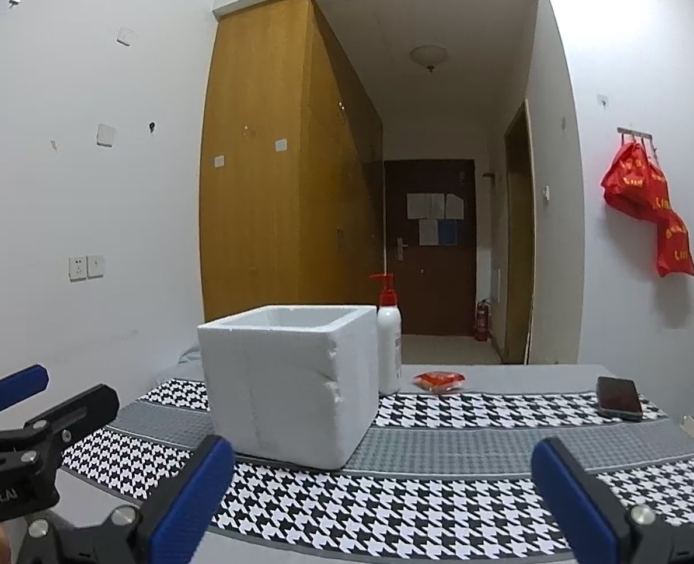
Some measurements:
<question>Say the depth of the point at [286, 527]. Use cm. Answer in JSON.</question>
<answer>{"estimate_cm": 26.5}</answer>
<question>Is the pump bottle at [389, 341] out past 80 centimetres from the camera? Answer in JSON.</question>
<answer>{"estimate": false}</answer>
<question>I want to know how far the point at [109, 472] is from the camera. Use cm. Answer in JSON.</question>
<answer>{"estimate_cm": 33.4}</answer>
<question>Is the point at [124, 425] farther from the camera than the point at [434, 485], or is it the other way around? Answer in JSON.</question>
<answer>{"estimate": "point at [124, 425]"}</answer>
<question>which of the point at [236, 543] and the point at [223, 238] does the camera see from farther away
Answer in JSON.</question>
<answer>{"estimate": "point at [223, 238]"}</answer>
